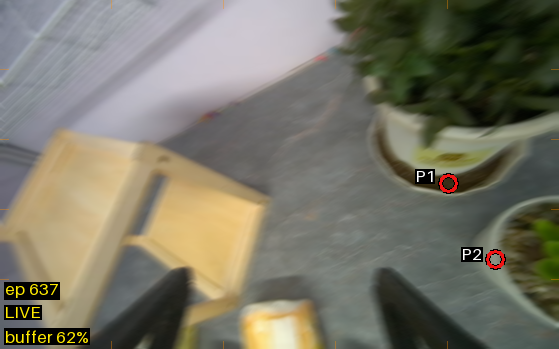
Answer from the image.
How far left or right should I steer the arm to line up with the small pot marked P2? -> Right by 174 mm
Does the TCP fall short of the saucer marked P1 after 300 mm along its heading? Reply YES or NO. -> NO
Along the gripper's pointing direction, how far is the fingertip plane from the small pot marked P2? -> Approx. 51 mm
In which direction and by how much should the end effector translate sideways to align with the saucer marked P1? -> Right by 215 mm
